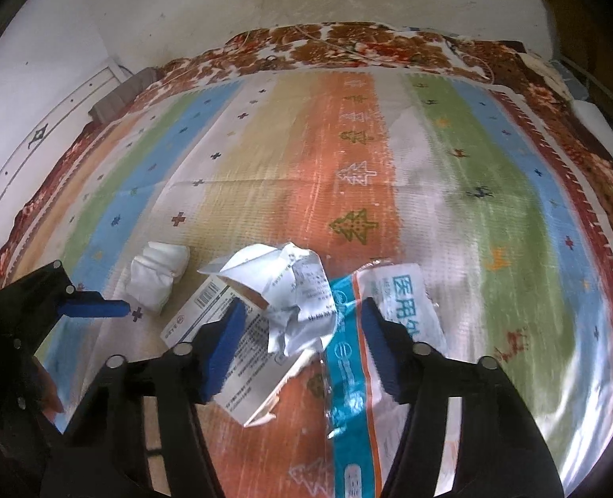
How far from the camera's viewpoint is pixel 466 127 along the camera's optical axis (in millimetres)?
288

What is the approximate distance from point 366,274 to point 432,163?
18.3 cm

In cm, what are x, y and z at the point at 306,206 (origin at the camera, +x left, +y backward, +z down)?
(0.0, -23.4, -4.1)

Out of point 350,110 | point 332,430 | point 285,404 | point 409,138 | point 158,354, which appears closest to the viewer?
point 332,430

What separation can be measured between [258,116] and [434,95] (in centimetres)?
33.6

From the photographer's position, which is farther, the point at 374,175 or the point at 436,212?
the point at 374,175

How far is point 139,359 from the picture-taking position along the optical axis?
0.163 m

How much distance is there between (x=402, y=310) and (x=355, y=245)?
7.1cm

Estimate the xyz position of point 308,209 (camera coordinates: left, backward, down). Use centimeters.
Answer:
(-0.2, -23.1, -3.7)

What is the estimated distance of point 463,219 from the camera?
20.2 centimetres

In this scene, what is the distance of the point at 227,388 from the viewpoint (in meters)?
0.129

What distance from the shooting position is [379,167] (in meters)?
0.252

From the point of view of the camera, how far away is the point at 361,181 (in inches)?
9.60

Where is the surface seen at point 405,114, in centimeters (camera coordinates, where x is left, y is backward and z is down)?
(-15.6, -31.7, -20.9)

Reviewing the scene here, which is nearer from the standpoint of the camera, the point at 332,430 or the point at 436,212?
the point at 332,430

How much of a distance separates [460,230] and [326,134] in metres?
0.207

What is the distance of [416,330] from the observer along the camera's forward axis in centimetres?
15.0

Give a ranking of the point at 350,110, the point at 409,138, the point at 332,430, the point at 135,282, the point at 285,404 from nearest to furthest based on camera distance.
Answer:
1. the point at 332,430
2. the point at 285,404
3. the point at 135,282
4. the point at 409,138
5. the point at 350,110

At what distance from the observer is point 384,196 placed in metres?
0.229

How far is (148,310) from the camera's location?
0.191m

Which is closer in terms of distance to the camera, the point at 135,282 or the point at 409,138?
the point at 135,282

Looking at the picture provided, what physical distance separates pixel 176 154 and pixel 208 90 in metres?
0.319

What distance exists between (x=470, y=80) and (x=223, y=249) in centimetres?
68.0
